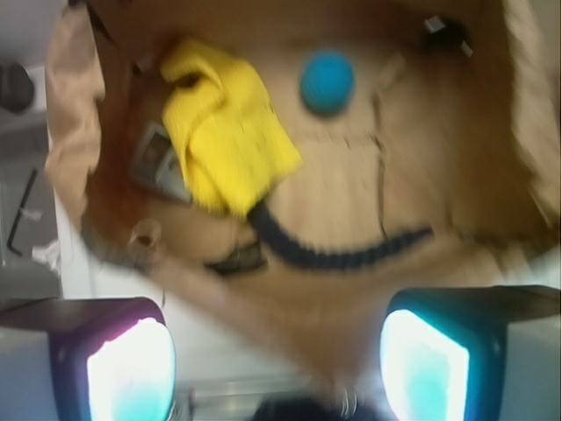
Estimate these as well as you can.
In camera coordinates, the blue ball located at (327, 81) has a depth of 22.1 cm.
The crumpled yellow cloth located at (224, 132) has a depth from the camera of 21.3 cm.
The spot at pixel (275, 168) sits 23.4 cm from the camera.
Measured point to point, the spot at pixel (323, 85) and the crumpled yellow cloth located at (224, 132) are 8.6 cm apart.
